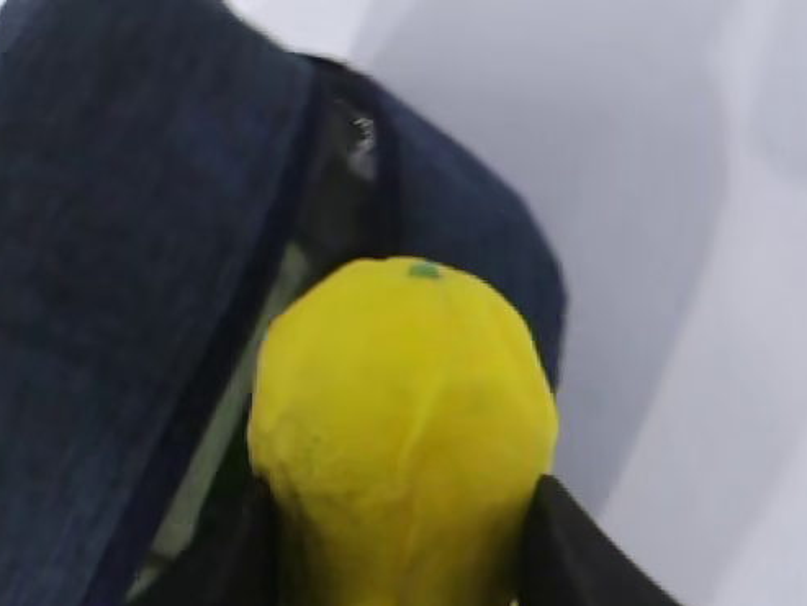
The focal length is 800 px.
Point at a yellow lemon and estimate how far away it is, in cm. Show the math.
Location: (405, 425)
Opposite edges: (255, 469), (527, 507)
Apparent size = √((527 − 255)² + (507 − 469)²) = 275 px
Actual size ≈ 3.9 cm
Depth = focal length × actual size / apparent size = 800 × 3.9 / 275 = 11.3 cm
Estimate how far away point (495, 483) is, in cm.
10.9
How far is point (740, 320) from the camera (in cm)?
24.0
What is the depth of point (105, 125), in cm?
14.2
